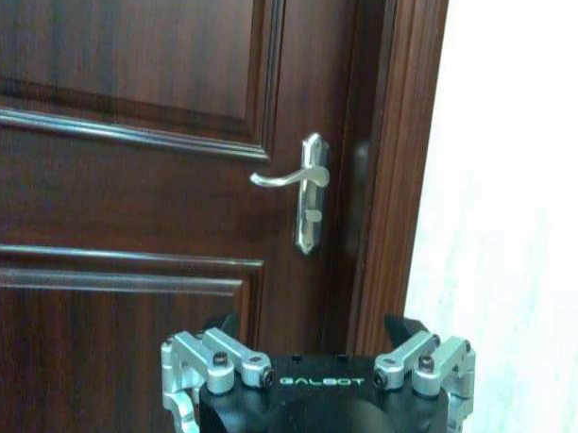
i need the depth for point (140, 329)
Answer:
roughly 49.5cm
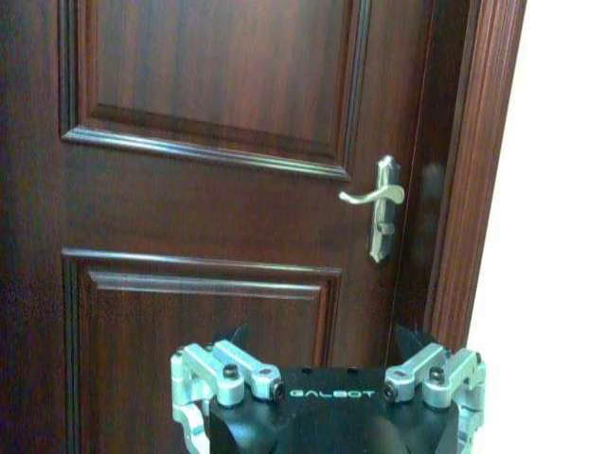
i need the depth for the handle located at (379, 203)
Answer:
roughly 56.3cm
